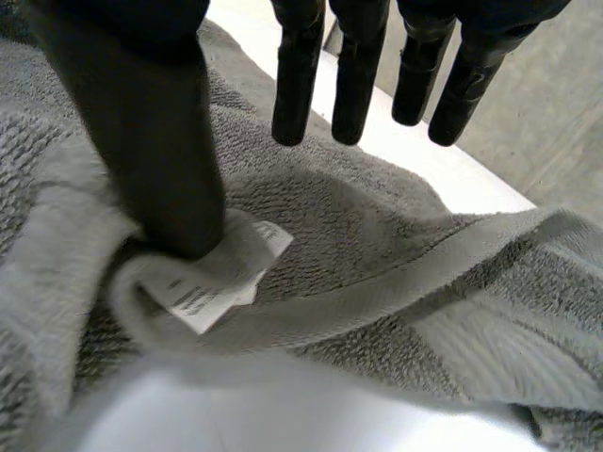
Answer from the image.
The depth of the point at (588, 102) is 18.9 in.
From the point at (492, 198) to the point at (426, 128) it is 7.9 in.
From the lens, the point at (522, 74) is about 21.4 in away.
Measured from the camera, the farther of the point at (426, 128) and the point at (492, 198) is the point at (426, 128).
